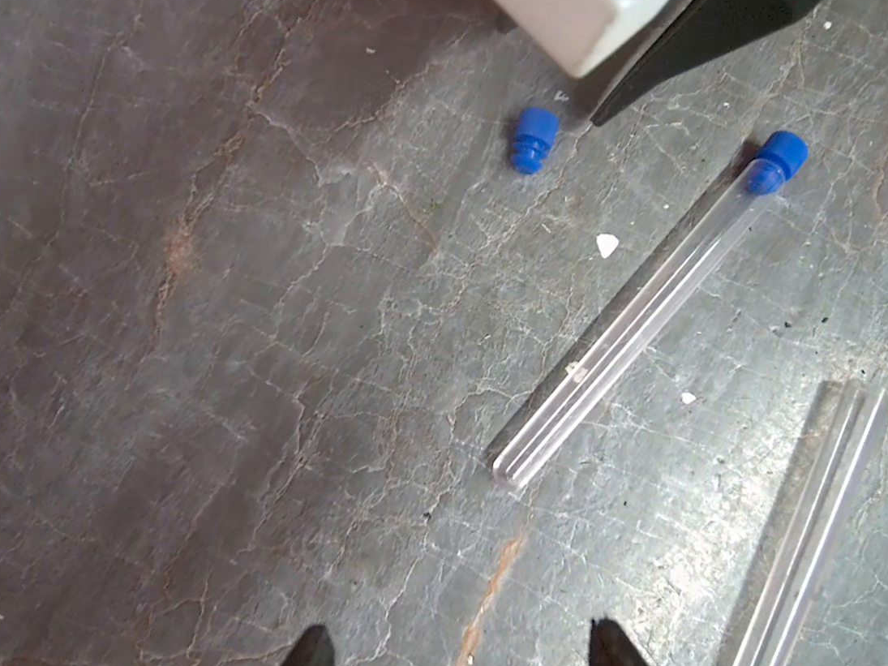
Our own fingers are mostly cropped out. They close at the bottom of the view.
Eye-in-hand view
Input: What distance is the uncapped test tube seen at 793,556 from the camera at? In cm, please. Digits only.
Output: 20.3
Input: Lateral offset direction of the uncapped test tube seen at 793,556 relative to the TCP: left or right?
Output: right
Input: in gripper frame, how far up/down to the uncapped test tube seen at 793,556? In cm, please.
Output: down: 7.0
